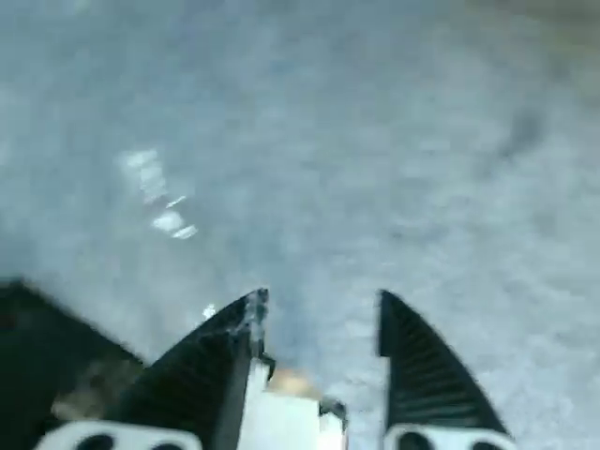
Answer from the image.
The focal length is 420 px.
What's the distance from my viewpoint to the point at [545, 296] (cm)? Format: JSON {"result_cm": 19.8}
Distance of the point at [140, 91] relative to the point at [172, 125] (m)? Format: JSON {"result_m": 0.017}
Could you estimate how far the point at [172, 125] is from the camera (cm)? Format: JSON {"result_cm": 17.1}
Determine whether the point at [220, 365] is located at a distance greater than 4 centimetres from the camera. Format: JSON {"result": true}
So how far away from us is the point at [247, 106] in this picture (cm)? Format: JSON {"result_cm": 16.7}
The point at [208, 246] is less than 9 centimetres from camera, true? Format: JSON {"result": false}
